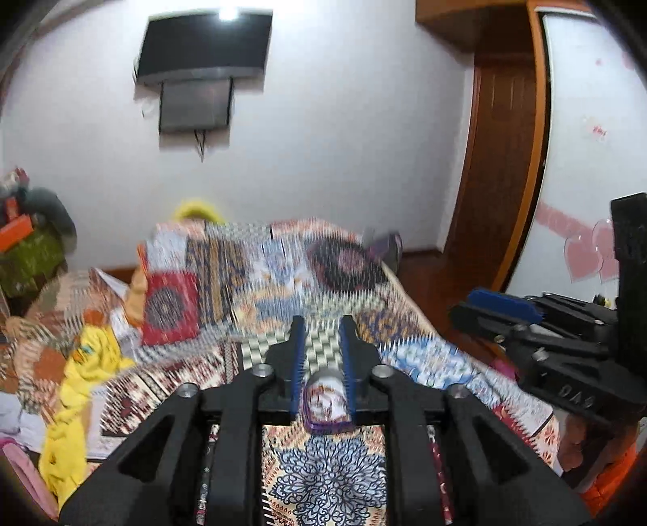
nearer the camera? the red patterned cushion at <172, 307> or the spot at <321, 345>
spot at <321, 345>
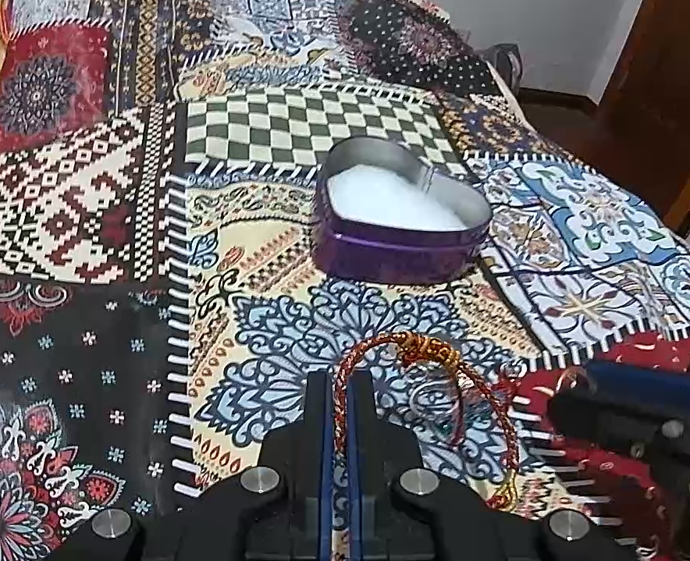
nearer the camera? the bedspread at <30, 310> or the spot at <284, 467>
spot at <284, 467>
